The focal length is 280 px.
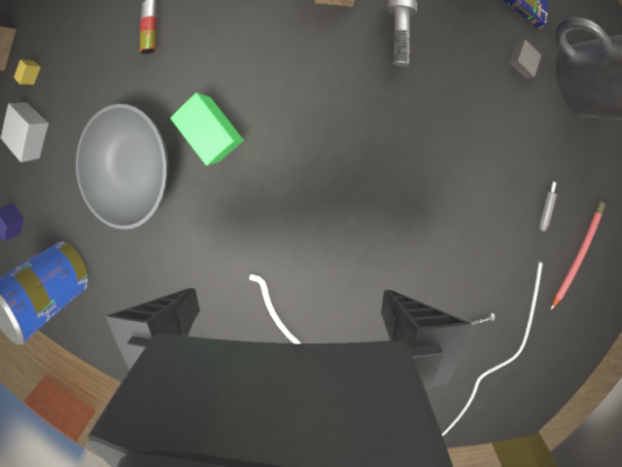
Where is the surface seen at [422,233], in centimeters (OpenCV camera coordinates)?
(9.5, 0.0, 22.3)

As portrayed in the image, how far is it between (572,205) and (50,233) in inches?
24.15

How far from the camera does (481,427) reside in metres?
0.34

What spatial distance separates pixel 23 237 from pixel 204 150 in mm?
341

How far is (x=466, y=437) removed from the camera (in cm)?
35.1

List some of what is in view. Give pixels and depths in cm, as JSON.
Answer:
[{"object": "bowl", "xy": [121, 166], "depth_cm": 20.4}, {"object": "block", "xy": [206, 128], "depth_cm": 17.2}, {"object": "battery", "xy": [148, 26], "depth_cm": 15.4}, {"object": "bolt", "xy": [401, 28], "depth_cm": 15.3}, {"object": "plug", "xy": [547, 207], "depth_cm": 20.1}, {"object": "can", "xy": [40, 290], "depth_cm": 17.1}]

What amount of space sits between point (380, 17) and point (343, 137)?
0.348ft

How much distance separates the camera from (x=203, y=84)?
0.19m

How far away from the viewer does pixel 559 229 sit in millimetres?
217

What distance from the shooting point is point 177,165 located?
20.8cm

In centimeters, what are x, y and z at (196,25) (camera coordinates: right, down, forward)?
(-9.3, -16.9, 16.8)

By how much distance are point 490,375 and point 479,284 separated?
0.553ft

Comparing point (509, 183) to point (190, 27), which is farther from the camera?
point (509, 183)

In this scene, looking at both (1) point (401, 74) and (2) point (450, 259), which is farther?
(2) point (450, 259)

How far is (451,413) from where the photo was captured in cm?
31.8

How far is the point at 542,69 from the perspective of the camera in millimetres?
164

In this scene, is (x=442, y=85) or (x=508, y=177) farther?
(x=508, y=177)

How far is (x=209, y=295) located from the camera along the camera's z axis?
0.25 m
